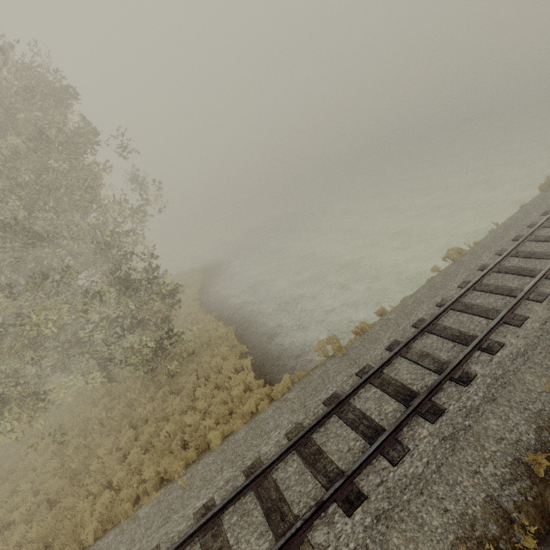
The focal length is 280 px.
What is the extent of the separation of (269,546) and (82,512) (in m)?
6.63

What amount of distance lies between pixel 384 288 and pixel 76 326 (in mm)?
14414

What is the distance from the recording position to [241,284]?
22.1 meters

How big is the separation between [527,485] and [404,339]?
4.47 metres

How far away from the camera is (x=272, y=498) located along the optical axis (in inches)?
247

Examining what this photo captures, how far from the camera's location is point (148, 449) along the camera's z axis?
9.97 m

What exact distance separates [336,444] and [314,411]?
4.01 ft

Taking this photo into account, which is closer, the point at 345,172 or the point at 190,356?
the point at 190,356

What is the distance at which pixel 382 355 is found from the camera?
29.4 feet

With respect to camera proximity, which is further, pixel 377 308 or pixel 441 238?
pixel 441 238

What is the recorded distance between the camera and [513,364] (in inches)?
282

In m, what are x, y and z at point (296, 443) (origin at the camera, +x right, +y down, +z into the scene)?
(0.55, 4.43, 7.21)

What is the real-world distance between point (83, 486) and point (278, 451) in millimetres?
7619

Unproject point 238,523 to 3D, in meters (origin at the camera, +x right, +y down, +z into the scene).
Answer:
(-0.81, 5.54, 6.12)

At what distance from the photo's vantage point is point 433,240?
17828 mm

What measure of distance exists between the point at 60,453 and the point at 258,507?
1002 centimetres

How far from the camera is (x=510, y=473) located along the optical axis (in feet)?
17.7

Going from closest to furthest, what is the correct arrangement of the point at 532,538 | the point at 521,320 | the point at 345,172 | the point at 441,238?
the point at 532,538 → the point at 521,320 → the point at 441,238 → the point at 345,172

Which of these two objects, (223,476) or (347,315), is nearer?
(223,476)

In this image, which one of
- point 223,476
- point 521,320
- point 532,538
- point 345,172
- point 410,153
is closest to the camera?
point 532,538

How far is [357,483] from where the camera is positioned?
235 inches
